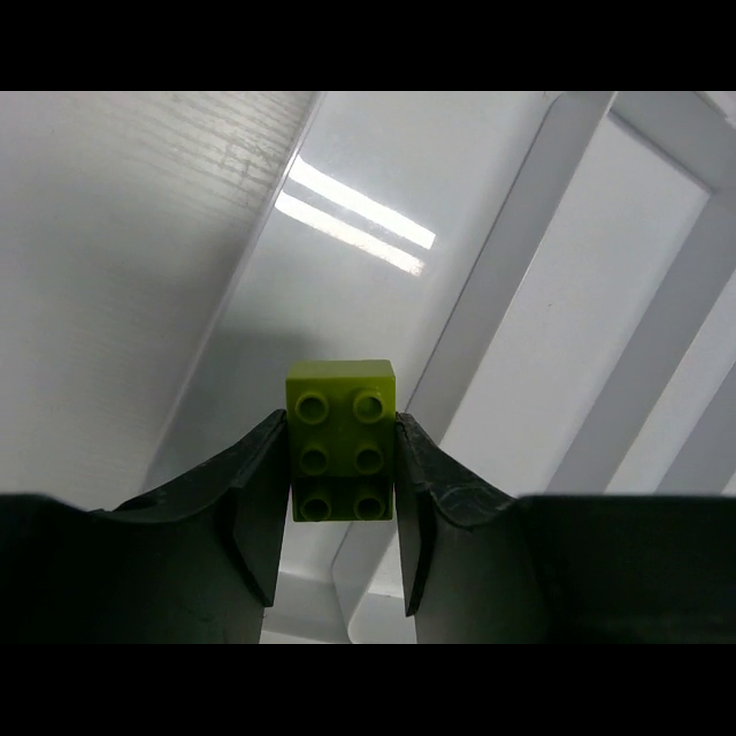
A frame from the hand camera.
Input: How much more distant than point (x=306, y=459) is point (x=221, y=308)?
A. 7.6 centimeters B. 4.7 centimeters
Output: B
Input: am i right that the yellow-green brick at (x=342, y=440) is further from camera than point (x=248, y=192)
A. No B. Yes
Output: A
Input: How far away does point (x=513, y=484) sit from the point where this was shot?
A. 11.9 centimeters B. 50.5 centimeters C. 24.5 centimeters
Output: C
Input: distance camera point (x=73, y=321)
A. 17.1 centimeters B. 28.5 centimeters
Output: A
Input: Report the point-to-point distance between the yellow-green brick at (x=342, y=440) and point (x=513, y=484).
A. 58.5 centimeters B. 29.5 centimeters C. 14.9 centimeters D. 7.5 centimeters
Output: C
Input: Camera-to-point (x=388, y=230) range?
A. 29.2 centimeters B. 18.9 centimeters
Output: B
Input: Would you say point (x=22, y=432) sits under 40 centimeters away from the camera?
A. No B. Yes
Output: B
